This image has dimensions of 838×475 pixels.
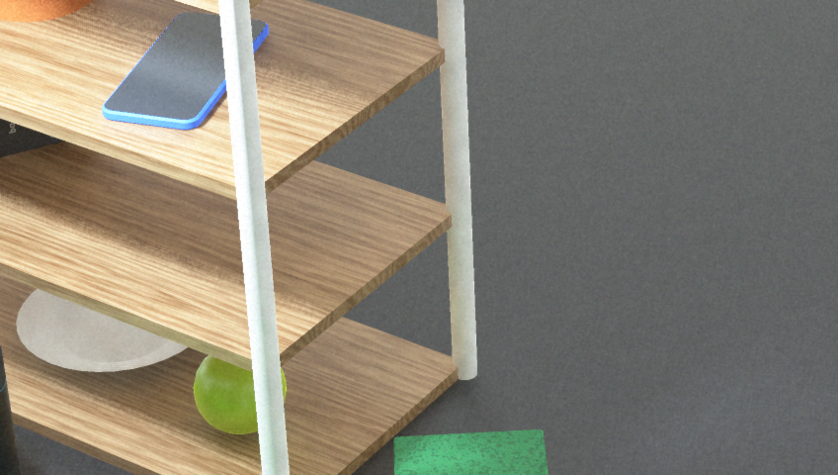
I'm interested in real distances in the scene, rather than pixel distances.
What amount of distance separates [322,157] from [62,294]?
49.1cm

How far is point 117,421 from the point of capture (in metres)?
2.14

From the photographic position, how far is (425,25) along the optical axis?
8.837ft

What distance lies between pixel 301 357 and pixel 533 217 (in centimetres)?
29.2

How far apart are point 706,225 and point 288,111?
1.769 feet

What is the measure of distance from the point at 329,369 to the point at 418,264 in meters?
0.18

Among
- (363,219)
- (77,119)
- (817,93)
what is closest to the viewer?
(77,119)

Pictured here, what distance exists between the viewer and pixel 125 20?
2.08 m

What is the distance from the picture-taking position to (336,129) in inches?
76.12

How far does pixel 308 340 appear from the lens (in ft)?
6.51

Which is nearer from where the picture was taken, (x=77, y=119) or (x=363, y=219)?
(x=77, y=119)

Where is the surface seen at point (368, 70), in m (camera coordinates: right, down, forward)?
(-0.037, -0.123, 2.002)

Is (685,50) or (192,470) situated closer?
(192,470)

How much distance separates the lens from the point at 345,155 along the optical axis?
8.166ft

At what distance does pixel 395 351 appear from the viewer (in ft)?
7.23

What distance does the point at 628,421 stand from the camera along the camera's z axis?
213.2 centimetres

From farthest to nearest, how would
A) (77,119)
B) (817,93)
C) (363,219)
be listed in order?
(817,93)
(363,219)
(77,119)

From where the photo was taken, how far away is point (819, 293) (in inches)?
89.34

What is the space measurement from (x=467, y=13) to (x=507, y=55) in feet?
0.32

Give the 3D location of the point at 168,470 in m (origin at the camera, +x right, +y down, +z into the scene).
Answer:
(-0.192, 0.178, 2.085)

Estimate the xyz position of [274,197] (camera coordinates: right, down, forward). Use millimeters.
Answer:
(-114, -31, 2136)

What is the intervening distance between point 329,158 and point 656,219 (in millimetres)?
314

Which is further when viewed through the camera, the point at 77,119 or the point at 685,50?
the point at 685,50
